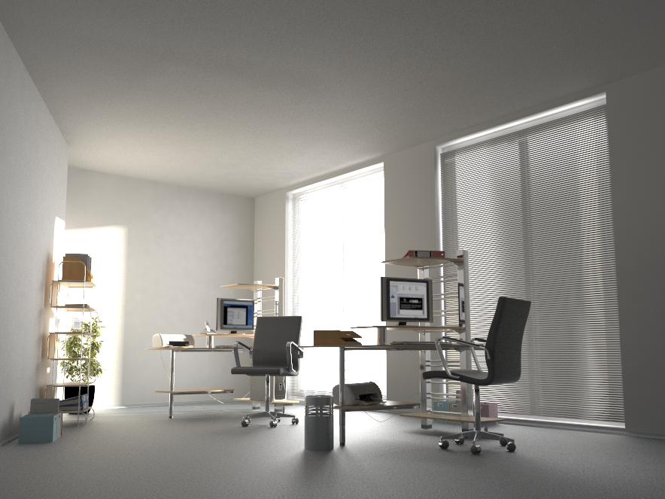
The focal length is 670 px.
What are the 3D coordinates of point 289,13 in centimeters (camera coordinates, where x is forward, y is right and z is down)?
(463, -29, -162)

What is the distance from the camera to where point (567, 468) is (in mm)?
3844

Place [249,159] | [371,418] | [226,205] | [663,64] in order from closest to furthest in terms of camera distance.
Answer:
1. [663,64]
2. [371,418]
3. [249,159]
4. [226,205]

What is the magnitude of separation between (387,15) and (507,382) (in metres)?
2.70

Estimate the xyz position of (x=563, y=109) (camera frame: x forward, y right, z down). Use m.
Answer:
(6.26, 2.17, -1.31)

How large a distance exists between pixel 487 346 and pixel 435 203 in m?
3.00

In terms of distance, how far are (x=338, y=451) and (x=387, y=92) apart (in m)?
3.20

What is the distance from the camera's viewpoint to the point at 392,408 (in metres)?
5.09

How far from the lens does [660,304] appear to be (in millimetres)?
5273

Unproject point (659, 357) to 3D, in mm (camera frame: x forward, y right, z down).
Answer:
(5236, 2595, 854)

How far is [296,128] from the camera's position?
6.98 m

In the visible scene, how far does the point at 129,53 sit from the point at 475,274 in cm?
386

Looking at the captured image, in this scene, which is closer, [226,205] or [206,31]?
[206,31]

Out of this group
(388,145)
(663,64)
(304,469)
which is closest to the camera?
(304,469)

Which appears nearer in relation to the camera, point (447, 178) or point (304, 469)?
point (304, 469)

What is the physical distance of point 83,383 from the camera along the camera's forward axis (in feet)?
21.8

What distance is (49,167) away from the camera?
21.5 ft

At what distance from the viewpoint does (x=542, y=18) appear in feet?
15.4

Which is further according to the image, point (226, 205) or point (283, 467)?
point (226, 205)

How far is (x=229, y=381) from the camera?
9.45 m

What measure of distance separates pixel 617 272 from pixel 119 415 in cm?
531

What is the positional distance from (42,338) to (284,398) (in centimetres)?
261

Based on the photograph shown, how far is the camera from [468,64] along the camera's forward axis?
5432mm
